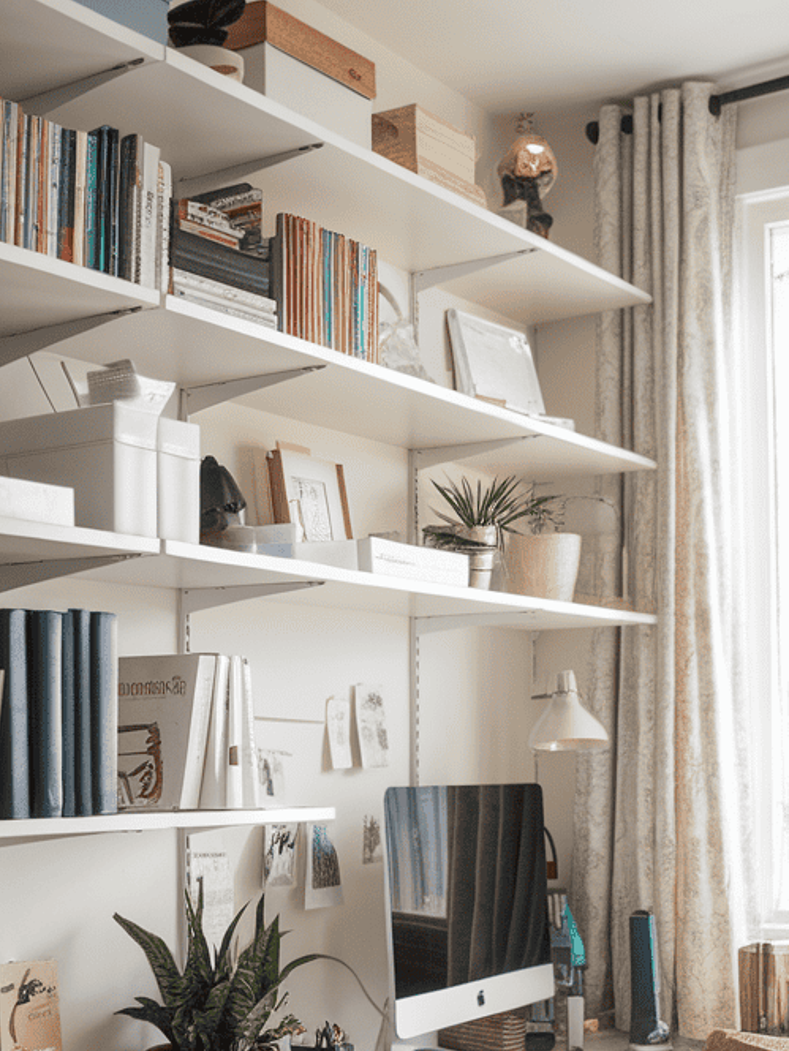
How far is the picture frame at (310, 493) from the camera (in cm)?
261.5
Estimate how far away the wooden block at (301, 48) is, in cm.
219.3
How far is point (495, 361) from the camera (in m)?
3.078
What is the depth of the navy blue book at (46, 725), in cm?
177.9
